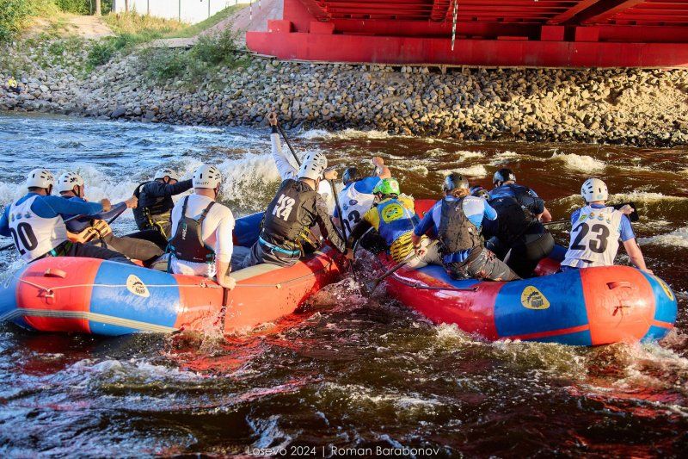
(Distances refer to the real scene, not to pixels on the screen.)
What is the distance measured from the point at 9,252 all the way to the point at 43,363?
3.84 m

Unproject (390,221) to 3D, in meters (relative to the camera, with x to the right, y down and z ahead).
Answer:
(0.53, -0.09, 7.41)

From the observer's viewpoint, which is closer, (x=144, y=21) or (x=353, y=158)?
(x=353, y=158)

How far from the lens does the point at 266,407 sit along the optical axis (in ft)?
15.2

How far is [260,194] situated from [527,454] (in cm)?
908

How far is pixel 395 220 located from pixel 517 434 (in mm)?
3409

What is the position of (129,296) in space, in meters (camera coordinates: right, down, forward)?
(-1.84, 0.57, 5.63)

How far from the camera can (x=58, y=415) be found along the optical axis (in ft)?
14.3

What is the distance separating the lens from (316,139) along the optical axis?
17.9 meters

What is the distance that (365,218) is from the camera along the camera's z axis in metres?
7.63

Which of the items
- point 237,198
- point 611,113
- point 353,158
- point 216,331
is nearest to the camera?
point 216,331

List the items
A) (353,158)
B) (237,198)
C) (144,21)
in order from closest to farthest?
1. (237,198)
2. (353,158)
3. (144,21)

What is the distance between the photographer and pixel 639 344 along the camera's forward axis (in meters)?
5.56

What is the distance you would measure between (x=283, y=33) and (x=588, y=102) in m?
10.3

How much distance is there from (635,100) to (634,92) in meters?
0.31

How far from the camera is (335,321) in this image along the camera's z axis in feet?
21.7

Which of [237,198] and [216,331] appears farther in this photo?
[237,198]

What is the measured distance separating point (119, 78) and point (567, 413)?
24625 mm

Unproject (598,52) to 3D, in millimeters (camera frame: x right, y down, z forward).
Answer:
(8078, -5632, 20891)

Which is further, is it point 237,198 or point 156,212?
point 237,198

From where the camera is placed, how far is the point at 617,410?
15.3ft

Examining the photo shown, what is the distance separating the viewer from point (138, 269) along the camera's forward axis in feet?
19.1

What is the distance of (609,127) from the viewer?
18.7 meters
